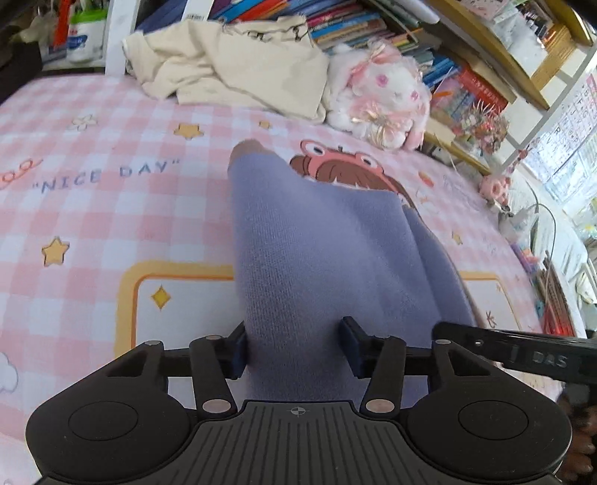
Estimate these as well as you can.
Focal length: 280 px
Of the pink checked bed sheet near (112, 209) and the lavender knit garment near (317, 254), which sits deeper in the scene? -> pink checked bed sheet
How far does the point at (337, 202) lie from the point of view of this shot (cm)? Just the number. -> 20.1
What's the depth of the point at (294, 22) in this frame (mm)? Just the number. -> 345
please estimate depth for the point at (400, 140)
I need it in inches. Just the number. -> 17.8
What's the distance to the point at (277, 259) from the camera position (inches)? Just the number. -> 5.7
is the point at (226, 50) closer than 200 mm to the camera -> no
